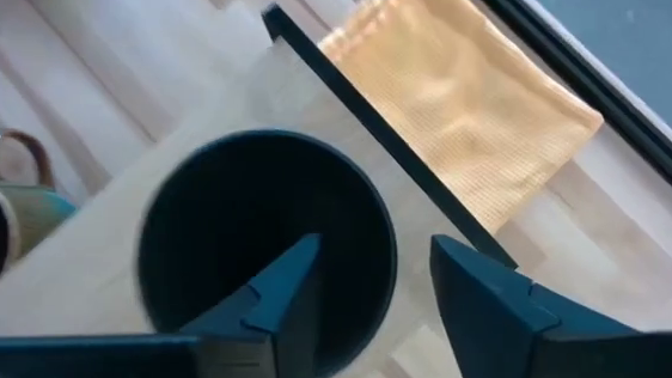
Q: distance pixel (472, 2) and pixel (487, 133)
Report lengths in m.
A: 0.138 m
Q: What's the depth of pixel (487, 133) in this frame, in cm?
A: 37.2 cm
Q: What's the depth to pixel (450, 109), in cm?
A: 37.7 cm
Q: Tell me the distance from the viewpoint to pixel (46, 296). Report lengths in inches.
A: 9.8 in
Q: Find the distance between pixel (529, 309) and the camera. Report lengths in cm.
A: 6.5 cm
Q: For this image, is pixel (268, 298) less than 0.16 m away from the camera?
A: yes
